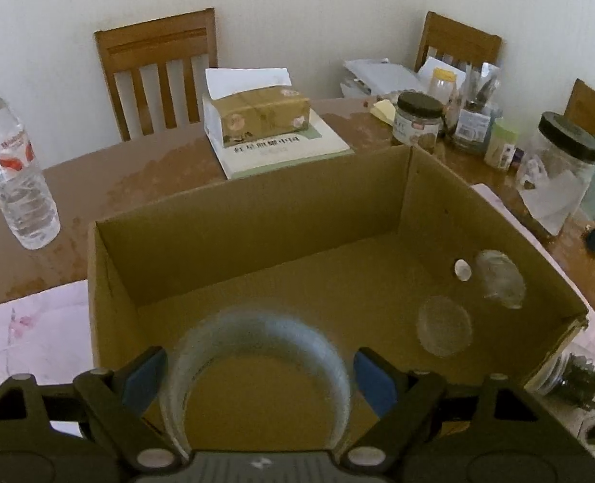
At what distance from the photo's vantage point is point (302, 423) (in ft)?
0.773

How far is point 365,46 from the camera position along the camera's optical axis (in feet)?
4.199

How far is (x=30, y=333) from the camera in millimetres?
260

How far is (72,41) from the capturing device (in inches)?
32.82

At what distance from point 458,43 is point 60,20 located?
1.393m

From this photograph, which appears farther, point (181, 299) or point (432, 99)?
point (432, 99)

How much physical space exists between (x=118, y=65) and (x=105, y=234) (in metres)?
0.981

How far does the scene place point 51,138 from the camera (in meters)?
0.991

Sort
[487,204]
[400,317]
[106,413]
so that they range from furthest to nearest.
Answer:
[400,317], [487,204], [106,413]

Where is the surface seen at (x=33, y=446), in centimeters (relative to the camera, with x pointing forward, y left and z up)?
(4.6, 5.0, -3.9)

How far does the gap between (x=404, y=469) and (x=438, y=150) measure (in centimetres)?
56.6

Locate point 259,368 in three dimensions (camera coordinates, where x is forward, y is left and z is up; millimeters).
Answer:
(266, 29, -99)

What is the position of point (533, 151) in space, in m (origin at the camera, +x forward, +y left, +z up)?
(0.368, -0.297, 0.116)

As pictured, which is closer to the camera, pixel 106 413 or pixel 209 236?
pixel 106 413

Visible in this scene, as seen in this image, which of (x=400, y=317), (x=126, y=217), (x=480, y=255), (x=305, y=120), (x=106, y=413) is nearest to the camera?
(x=106, y=413)

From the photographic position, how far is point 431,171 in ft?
1.004

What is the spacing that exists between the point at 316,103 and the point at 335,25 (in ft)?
2.550

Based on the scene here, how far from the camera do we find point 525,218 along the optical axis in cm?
40.5

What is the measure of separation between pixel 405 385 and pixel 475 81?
0.531 m

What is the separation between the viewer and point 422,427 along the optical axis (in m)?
0.072

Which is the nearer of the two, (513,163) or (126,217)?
(126,217)

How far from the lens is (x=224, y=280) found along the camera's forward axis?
0.325 meters

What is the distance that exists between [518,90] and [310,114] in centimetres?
97.9
